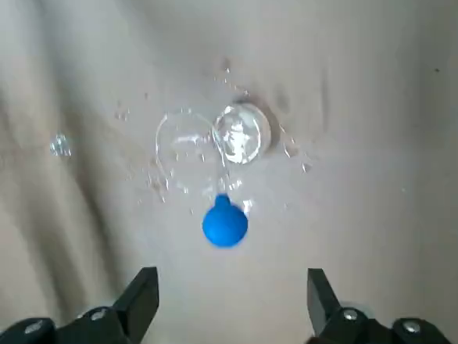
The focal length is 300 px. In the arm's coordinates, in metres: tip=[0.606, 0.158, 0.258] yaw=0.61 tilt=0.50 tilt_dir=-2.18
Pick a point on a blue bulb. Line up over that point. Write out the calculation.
Blue bulb: pixel (224, 222)
Spot straight below the gripper: (339, 161)
Offset right in the image: about -0.050 m
Offset up in the image: about -0.012 m
Image right, in the arm's axes = (cos(yaw), sin(yaw)) = (cos(0.61), sin(0.61)) = (0.820, 0.573)
Image up, in the arm's axes = (-sin(yaw), cos(yaw)) = (-0.573, 0.820)
Move = offset right * image right + offset up * image up = -0.050 * (0.820, 0.573) + (-0.012) * (-0.573, 0.820) = (-0.034, -0.038) m
New position = tip + move = (0.606, 0.158) + (-0.034, -0.038) = (0.572, 0.120) m
Length of the move = sqrt((-0.034)^2 + (-0.038)^2) = 0.051 m
Lined up already (within 0.02 m)? 0.051 >= 0.02, so no
